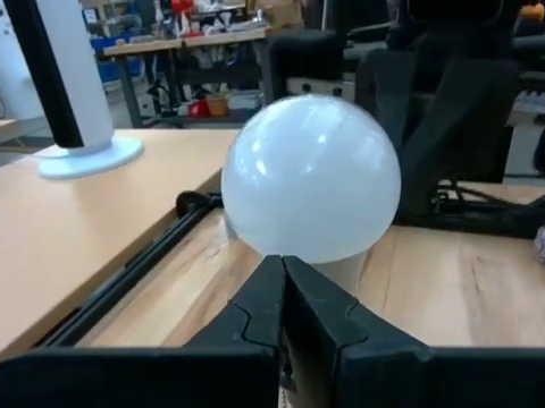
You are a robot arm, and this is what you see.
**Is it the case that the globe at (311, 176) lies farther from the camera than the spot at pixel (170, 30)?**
No.

